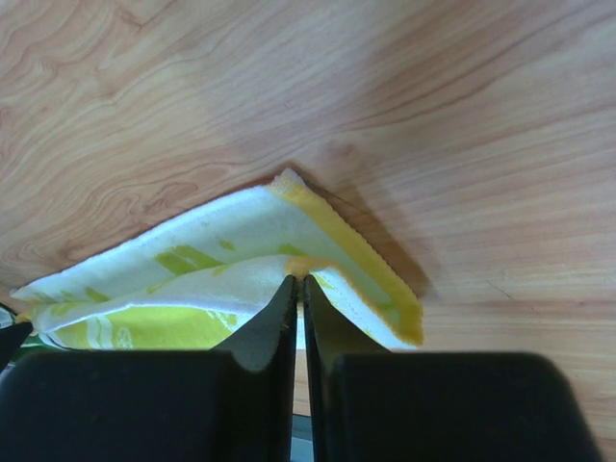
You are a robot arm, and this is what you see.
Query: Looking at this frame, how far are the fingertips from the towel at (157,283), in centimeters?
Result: 16.2
